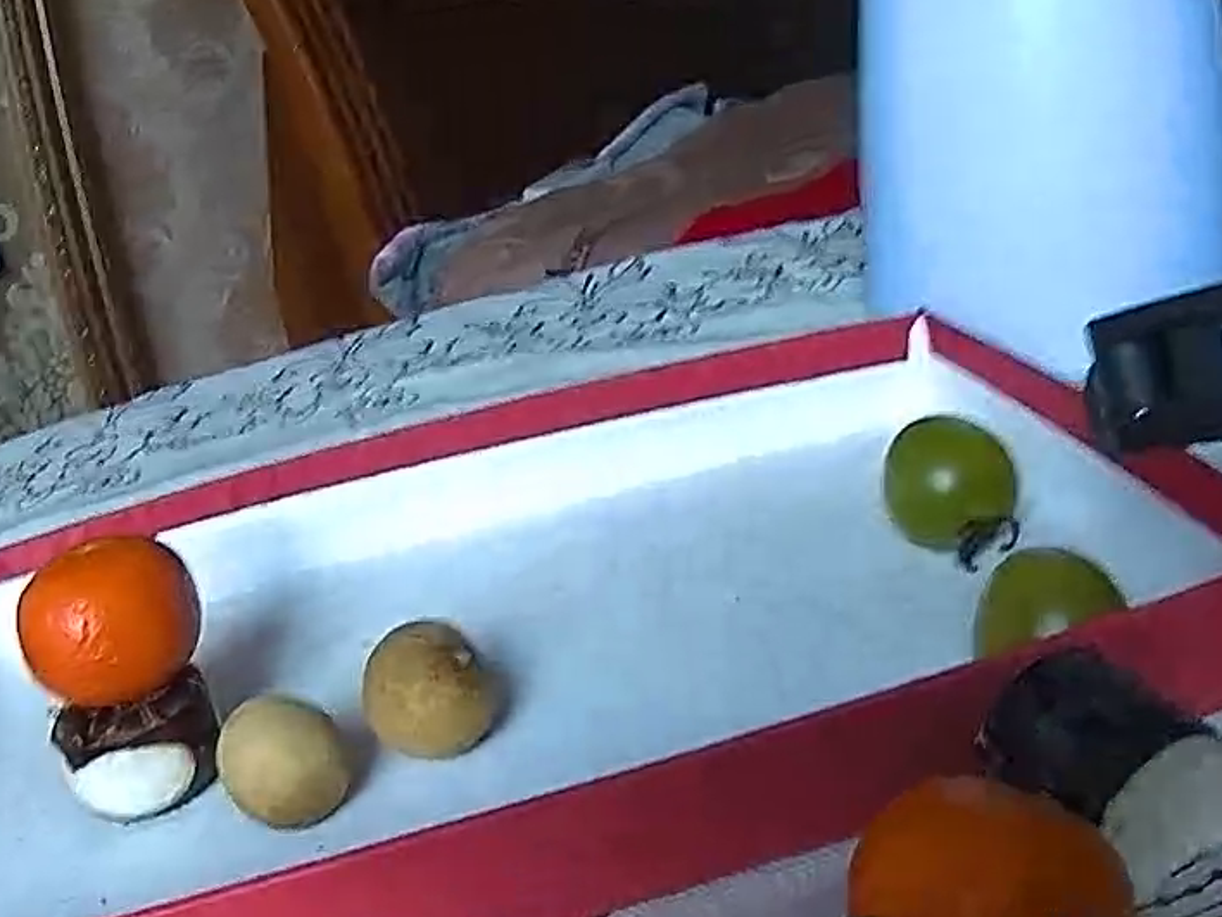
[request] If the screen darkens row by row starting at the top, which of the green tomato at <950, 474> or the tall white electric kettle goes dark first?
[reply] the tall white electric kettle
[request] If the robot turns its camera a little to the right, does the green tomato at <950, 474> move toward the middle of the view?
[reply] yes
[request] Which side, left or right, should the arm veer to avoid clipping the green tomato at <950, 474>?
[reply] left
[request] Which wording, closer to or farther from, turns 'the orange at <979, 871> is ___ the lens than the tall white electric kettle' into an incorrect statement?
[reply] farther from
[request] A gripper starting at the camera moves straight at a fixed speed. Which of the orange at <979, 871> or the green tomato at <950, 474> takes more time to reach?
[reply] the green tomato
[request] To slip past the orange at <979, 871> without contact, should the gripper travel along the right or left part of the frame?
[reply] left
